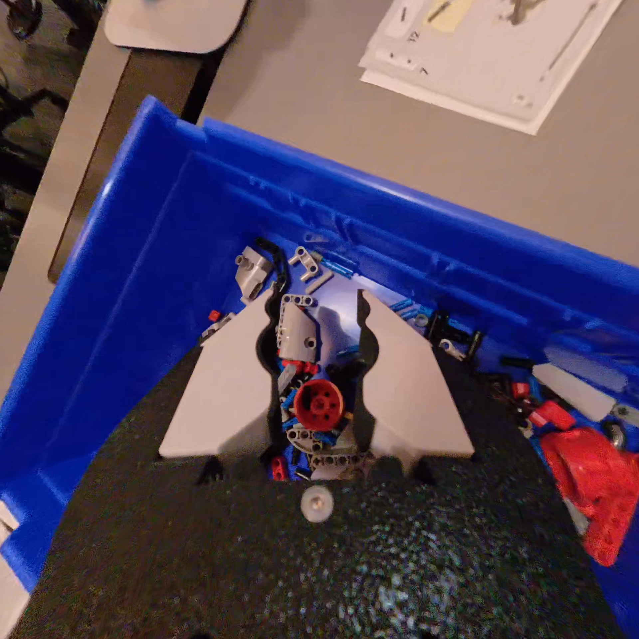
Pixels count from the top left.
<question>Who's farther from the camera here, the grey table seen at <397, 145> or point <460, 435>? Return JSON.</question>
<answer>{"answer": "grey table seen at <397, 145>"}</answer>
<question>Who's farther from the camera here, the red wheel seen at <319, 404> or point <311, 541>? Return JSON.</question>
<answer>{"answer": "red wheel seen at <319, 404>"}</answer>
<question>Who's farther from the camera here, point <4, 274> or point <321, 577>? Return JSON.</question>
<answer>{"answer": "point <4, 274>"}</answer>
